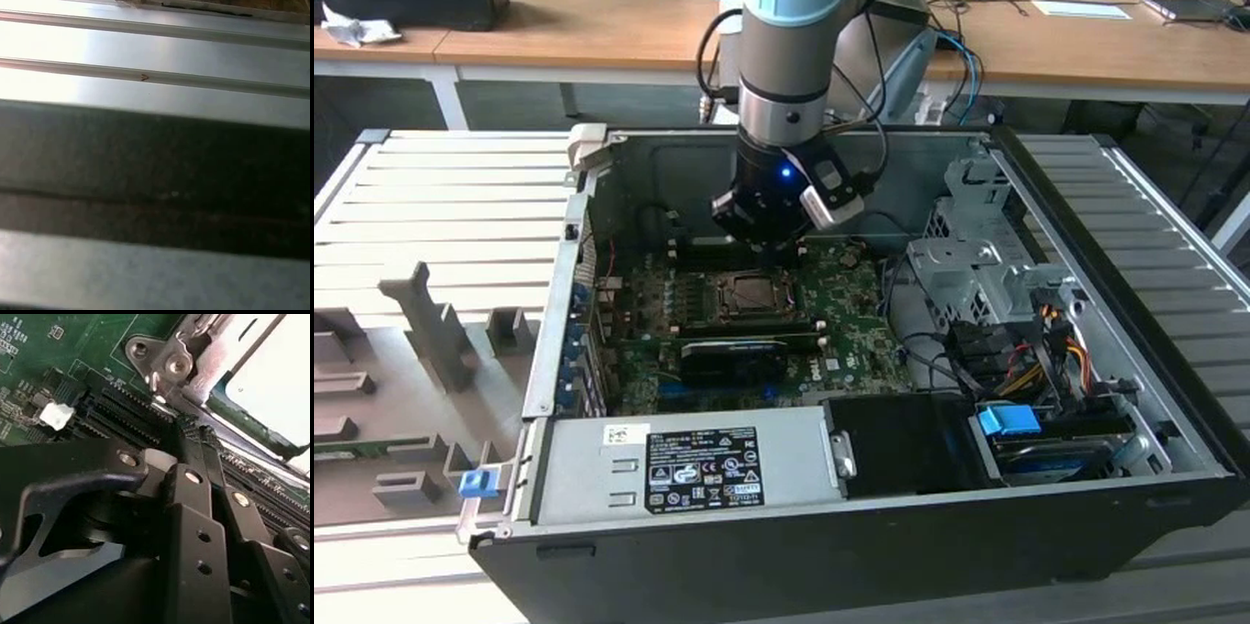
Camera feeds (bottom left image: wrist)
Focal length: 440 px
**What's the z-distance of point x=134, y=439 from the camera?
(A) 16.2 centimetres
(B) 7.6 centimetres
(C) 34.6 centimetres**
A

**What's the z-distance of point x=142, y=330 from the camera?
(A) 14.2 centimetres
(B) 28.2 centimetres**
A

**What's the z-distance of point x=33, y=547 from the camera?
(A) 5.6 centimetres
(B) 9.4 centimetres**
B

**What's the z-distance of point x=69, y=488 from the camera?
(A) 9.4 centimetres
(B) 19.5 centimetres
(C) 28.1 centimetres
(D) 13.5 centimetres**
A

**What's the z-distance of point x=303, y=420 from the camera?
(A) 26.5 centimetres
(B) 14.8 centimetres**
B

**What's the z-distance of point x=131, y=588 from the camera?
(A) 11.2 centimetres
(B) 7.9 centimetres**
B

